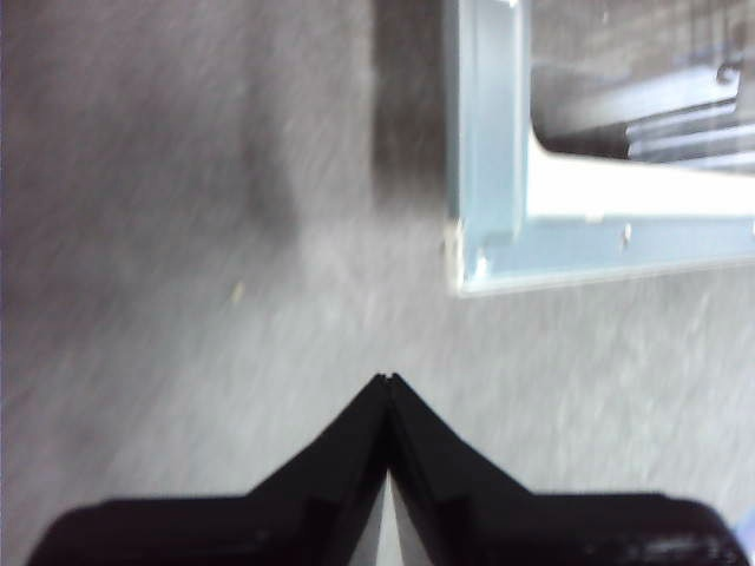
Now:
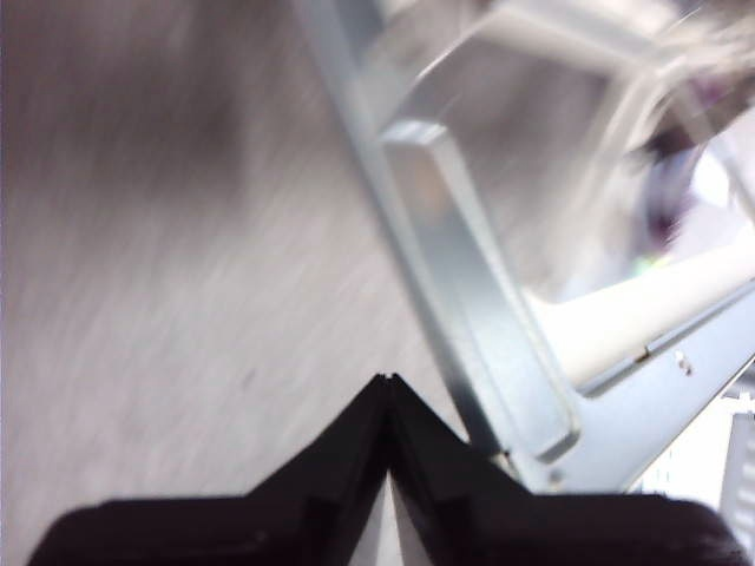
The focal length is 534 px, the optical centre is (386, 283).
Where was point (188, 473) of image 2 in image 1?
[418, 339]
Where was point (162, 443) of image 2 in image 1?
[401, 304]
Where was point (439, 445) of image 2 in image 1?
on the gripper
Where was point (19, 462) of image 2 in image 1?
[302, 290]
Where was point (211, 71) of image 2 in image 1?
out of view
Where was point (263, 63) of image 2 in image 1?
out of view
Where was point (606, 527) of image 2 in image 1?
on the gripper
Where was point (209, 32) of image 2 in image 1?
out of view
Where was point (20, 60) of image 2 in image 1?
out of view
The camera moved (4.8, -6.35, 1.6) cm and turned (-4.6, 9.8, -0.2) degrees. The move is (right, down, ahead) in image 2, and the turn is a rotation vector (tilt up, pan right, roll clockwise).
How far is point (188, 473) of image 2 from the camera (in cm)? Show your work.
In image 1: (418, 339)
Lens distortion: small
With the camera's turn undone = (418, 339) rotated by (4.6, -9.8, 0.2) degrees = (326, 296)
Parallax in y = 296 - 473 = -177 px
Pixels from centre = 296 - 283 = 13 px
Depth = (focal length × move down - pixels from centre × move ahead) / parallax = (534 × (-6.35) - 13 × 1.6) / (-177) = (-3390.9 - 20.8) / (-177) = -3411.7 / (-177) = 19.3 cm
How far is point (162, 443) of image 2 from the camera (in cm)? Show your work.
In image 1: (401, 304)
Lens distortion: small
With the camera's turn undone = (401, 304) rotated by (4.6, -9.8, 0.2) degrees = (309, 261)
Parallax in y = 261 - 443 = -182 px
Pixels from centre = 261 - 283 = -22 px
Depth = (focal length × move down - pixels from centre × move ahead) / parallax = (534 × (-6.35) - (-22) × 1.6) / (-182) = (-3390.9 - (-35.2)) / (-182) = -3355.7 / (-182) = 18.4 cm
